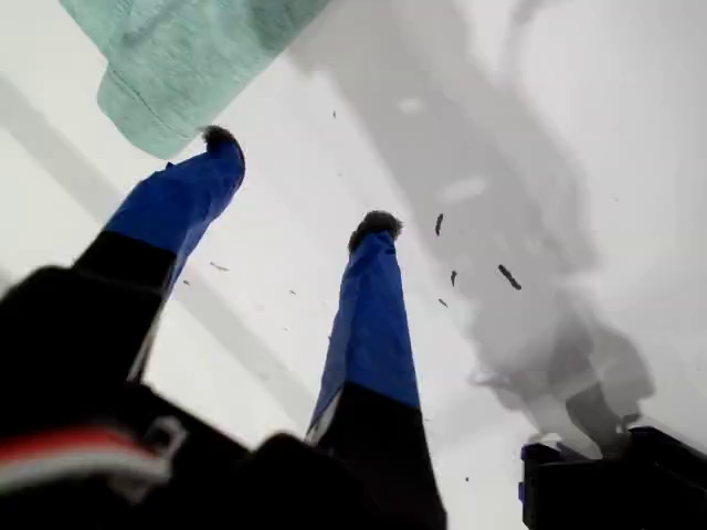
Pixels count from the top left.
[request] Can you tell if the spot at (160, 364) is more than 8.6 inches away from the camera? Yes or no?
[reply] Yes
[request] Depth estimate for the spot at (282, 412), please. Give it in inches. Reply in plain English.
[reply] Somewhere near 14.7 inches.
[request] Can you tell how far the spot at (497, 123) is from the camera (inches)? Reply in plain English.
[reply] 7.9 inches.
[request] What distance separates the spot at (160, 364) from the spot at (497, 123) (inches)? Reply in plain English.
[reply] About 11.5 inches apart.
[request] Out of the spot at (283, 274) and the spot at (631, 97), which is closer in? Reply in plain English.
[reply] The closer one is the spot at (631, 97).
